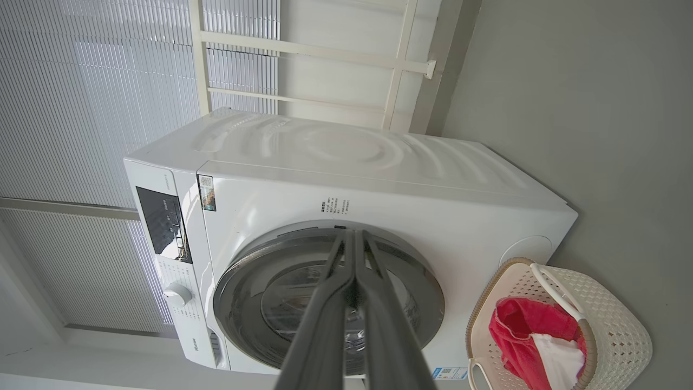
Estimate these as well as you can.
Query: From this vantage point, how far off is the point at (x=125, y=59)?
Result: 1147 mm
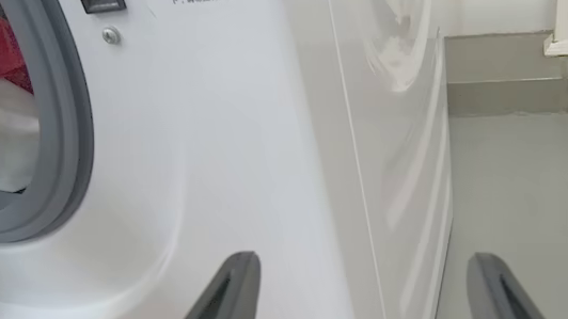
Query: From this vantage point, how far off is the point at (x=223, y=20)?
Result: 213 mm
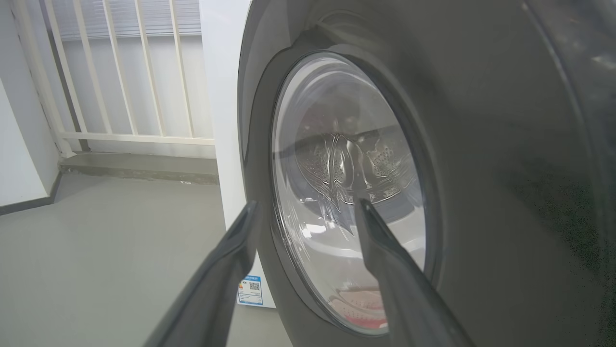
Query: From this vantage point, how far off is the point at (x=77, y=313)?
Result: 574 mm
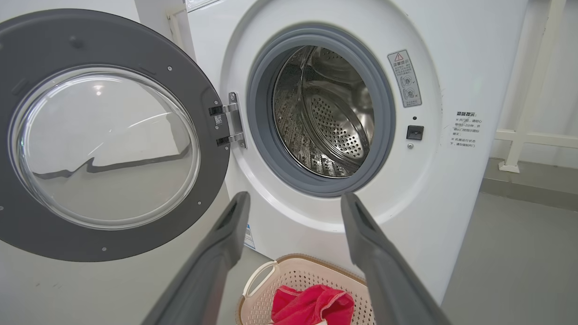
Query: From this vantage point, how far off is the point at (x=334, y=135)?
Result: 771 mm
